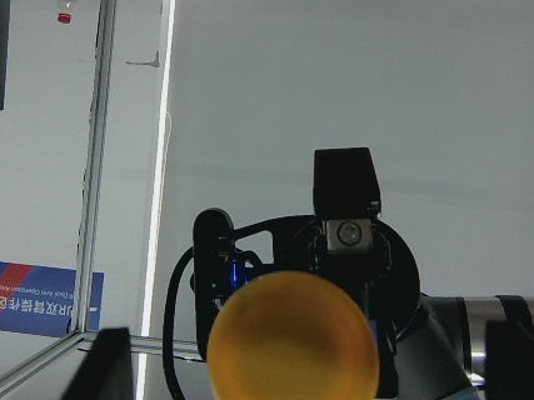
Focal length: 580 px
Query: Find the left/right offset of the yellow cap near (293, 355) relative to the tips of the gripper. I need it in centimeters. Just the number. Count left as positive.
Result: 0.4
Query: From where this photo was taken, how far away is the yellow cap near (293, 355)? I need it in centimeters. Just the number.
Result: 14.3
